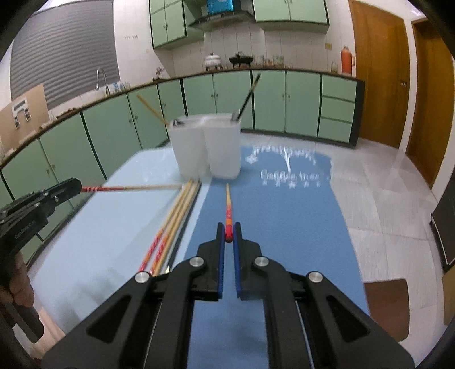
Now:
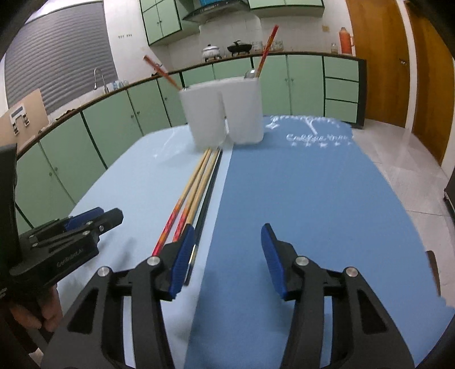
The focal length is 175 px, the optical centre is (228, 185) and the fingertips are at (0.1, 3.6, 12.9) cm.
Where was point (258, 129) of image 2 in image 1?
[235, 166]
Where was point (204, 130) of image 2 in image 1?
[187, 162]
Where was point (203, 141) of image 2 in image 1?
[187, 170]
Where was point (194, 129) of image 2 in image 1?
[179, 161]
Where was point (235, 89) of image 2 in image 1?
[217, 132]
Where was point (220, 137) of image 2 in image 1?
[202, 168]
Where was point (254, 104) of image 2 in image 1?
[231, 144]
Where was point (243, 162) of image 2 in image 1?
[218, 198]
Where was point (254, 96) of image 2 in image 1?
[233, 138]
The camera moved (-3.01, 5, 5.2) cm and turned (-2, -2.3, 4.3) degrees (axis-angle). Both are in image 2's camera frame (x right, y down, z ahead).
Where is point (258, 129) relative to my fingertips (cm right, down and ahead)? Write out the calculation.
Match in image 1: (235, 166)
Lens distortion: too large to triangulate
Estimated depth ≈ 30.6 cm
Right of the camera ≈ 5.6 cm
Down from the camera ≈ -10.3 cm
From the fingertips = (right, down, depth) - fingertips = (5.6, -10.3, 30.6) - (0.1, 3.6, 12.9) = (5.5, -13.9, 17.7) cm
Between the fingers? no
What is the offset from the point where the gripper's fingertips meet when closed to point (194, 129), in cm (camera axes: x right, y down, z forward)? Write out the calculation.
Match in image 1: (179, 161)
Lens distortion: too large to triangulate
Estimated depth ≈ 32.2 cm
Right of the camera ≈ -6.6 cm
Down from the camera ≈ -11.0 cm
From the fingertips = (right, down, depth) - fingertips = (-6.6, -11.0, 32.2) - (0.1, 3.6, 12.9) = (-6.7, -14.6, 19.3) cm
Between the fingers? no
